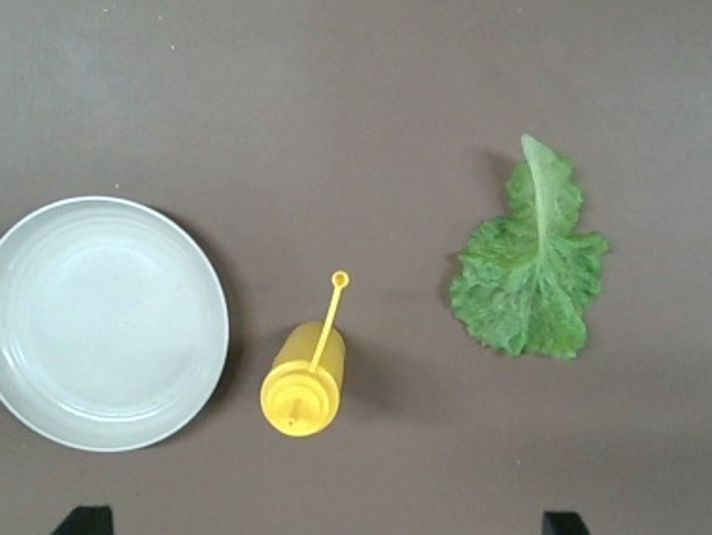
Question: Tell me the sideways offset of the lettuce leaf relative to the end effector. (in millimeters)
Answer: 123 mm right

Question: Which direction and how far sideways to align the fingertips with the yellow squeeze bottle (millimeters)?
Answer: 36 mm left

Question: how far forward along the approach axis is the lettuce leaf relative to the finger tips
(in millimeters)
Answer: 393 mm

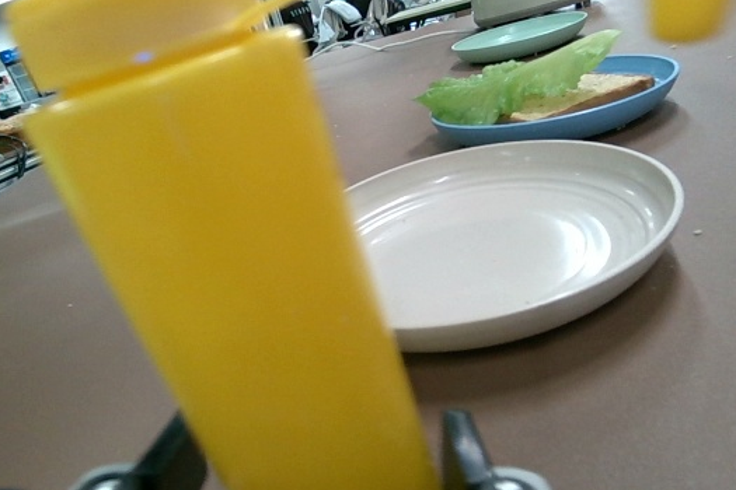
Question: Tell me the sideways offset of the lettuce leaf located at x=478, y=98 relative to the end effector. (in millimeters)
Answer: 111 mm right

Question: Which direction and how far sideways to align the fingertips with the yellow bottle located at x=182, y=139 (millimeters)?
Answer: 15 mm left

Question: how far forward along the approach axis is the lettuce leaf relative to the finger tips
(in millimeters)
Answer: 306 mm

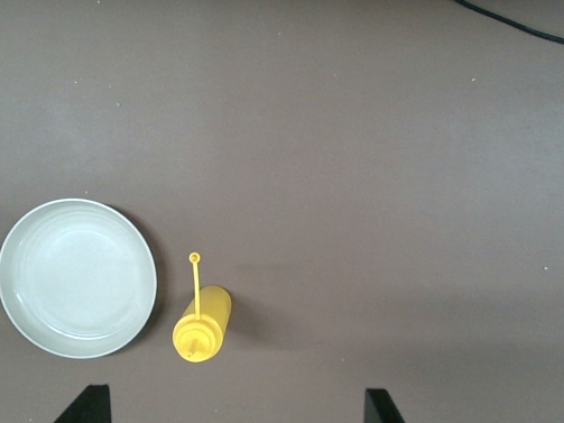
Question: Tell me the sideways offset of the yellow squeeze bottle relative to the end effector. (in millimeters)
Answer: 53 mm left

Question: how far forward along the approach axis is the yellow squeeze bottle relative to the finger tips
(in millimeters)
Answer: 233 mm

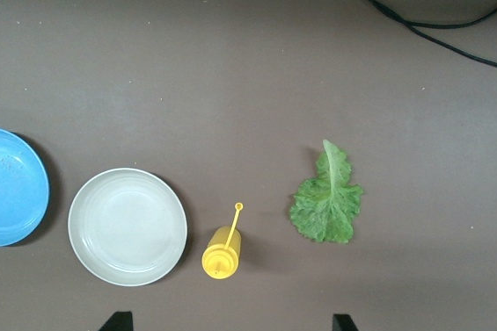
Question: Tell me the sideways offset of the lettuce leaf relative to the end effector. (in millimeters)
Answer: 121 mm right

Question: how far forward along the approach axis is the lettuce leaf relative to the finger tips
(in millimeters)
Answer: 396 mm

